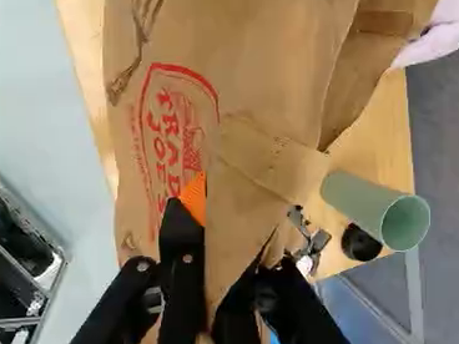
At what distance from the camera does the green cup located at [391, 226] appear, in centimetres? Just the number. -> 47.9
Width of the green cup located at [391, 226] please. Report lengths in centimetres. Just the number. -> 7.6
